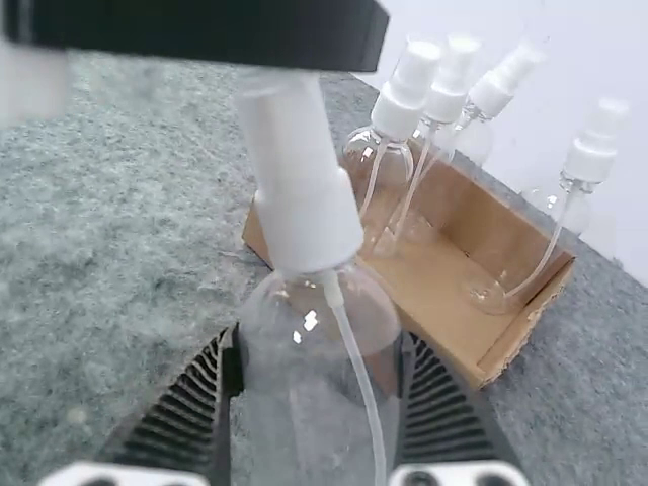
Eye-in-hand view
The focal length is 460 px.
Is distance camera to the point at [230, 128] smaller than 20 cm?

No

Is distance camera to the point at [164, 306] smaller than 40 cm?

Yes

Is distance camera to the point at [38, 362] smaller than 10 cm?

No

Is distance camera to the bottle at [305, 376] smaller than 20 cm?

Yes

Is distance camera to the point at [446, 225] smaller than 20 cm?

No

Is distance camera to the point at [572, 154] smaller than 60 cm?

Yes

